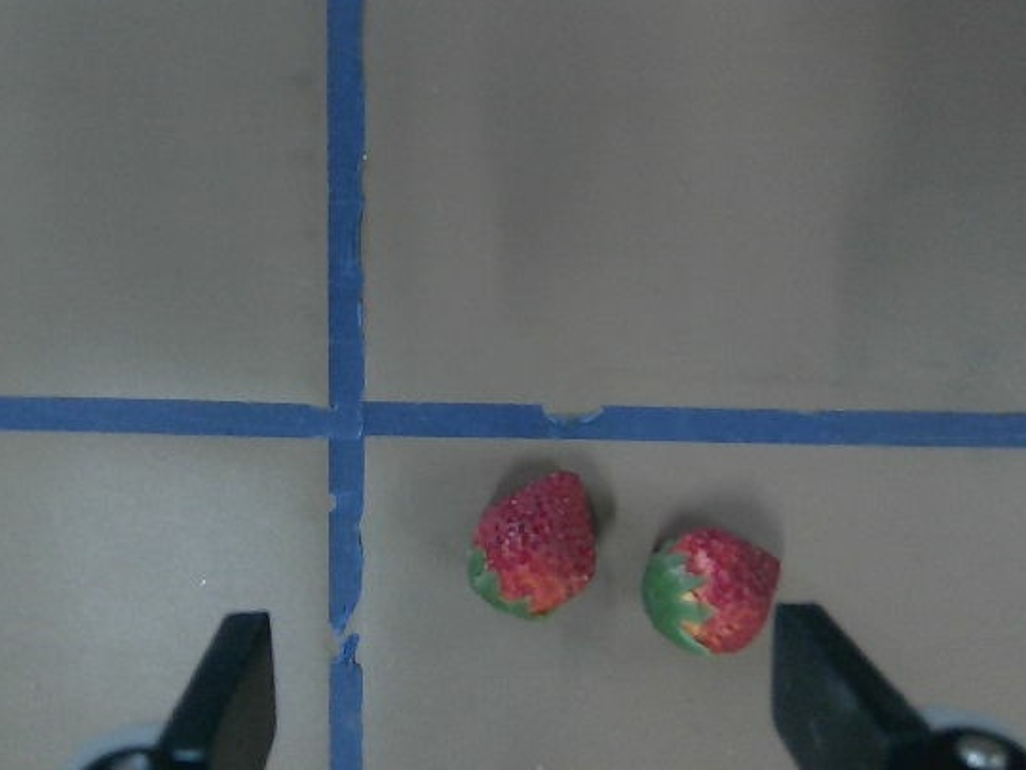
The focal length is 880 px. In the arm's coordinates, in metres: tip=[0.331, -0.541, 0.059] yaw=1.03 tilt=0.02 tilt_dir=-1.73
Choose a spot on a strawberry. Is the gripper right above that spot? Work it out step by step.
Strawberry: at (534, 540)
Where the gripper would land: (505, 516)
Error right in the image: about 0.006 m
Error up in the image: about -0.004 m
Image right, in the arm's axes = (cos(yaw), sin(yaw)) = (cos(1.03), sin(1.03)) = (0.515, 0.857)
Image up, in the arm's axes = (-sin(yaw), cos(yaw)) = (-0.857, 0.515)
Move = error right * image right + error up * image up = 0.006 * (0.515, 0.857) + (-0.004) * (-0.857, 0.515) = (0.007, 0.003) m
Target = tip + move = (0.331, -0.541) + (0.007, 0.003) = (0.338, -0.538) m
Length of the move = sqrt(0.007^2 + 0.003^2) = 0.008 m
Lined up (within 0.02 m)? 0.008 < 0.02, so yes
